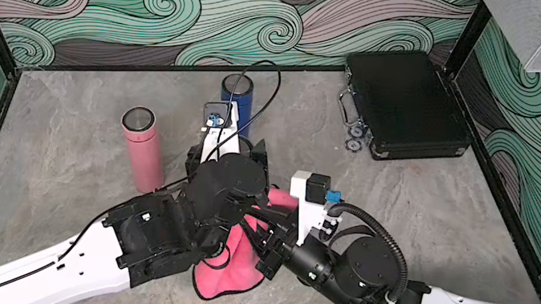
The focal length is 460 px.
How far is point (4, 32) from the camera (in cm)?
118.5
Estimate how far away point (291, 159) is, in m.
1.056
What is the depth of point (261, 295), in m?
0.860
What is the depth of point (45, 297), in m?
0.432
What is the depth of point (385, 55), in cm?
123.3
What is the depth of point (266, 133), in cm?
110.9
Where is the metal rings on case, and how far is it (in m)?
(350, 110), 1.146 m
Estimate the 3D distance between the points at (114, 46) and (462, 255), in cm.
93.5
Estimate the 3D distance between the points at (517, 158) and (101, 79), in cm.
100.1
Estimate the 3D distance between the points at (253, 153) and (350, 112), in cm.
61.1
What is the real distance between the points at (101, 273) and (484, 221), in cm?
84.4
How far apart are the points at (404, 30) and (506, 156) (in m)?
0.383
